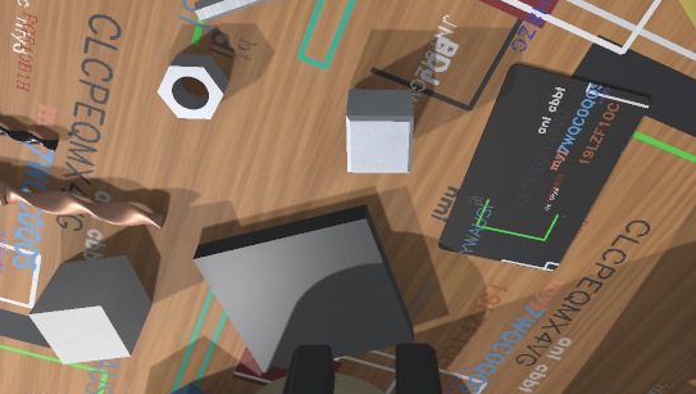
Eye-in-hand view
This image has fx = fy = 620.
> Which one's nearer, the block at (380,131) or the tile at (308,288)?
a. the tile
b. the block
b
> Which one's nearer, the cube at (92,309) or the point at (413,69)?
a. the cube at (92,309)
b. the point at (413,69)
b
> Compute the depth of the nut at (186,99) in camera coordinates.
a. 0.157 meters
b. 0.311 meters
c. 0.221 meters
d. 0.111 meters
c
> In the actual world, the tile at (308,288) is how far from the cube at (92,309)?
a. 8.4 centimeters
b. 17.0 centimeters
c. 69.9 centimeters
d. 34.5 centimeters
a
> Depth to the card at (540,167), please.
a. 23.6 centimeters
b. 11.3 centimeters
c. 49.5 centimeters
a
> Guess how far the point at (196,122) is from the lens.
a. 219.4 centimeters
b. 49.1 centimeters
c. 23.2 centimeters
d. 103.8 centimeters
c
